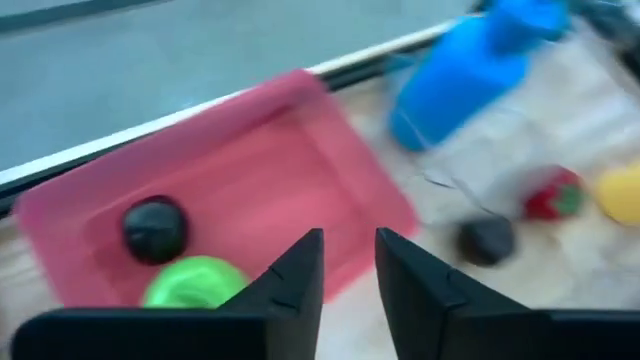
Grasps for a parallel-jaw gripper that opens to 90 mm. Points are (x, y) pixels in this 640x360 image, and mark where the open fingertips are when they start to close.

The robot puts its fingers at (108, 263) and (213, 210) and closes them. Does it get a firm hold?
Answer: Yes

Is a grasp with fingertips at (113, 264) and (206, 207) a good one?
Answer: Yes

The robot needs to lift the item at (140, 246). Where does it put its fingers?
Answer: [[128, 272], [191, 198]]

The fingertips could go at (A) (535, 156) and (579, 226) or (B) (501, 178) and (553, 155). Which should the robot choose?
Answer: A

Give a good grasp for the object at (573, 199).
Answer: [[530, 166], [562, 231]]

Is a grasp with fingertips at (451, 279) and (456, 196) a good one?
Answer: No

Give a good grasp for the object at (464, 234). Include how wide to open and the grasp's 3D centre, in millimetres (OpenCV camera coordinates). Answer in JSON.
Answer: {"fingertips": [[467, 209], [490, 278]], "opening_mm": 73, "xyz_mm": [163, 63, 338]}

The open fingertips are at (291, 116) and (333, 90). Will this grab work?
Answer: Yes

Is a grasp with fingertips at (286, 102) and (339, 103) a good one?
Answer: No

